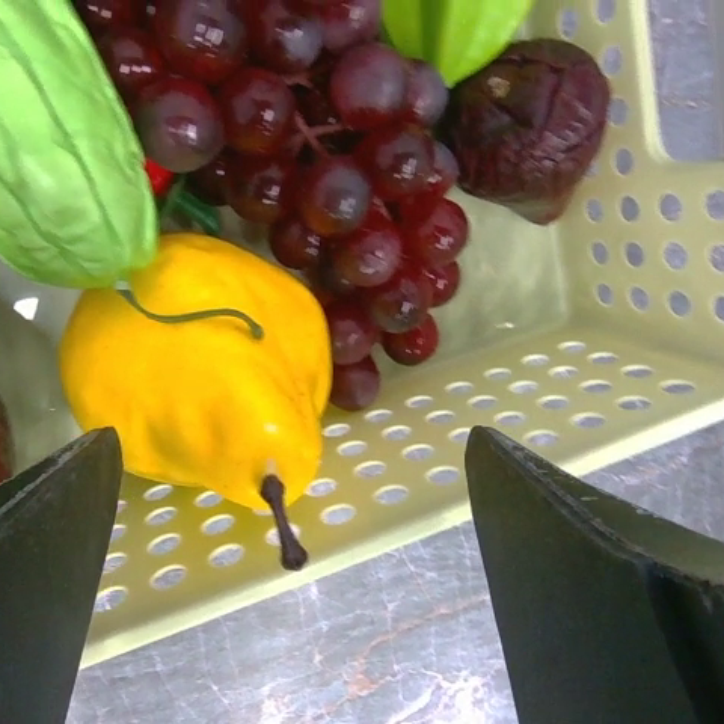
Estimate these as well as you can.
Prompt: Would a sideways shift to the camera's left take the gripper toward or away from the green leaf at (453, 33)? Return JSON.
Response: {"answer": "away from"}

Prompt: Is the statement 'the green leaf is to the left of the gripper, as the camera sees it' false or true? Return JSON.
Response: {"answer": "false"}

